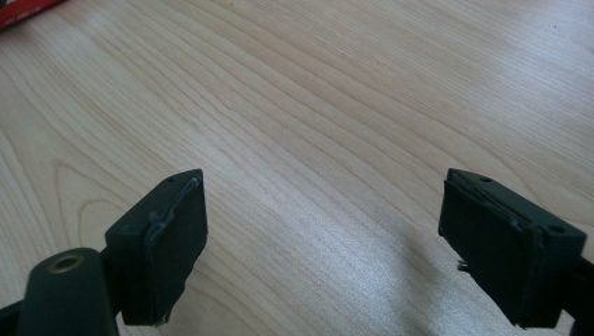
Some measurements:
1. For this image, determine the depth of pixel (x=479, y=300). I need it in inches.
It's 4 in away.
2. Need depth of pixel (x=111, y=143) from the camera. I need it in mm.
Its depth is about 147 mm.
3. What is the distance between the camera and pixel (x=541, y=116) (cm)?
About 14 cm from the camera.
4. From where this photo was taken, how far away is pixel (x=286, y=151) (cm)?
I'd estimate 14 cm.
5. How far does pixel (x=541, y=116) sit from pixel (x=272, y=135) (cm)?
I'd say 13 cm.
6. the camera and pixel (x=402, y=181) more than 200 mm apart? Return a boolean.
false
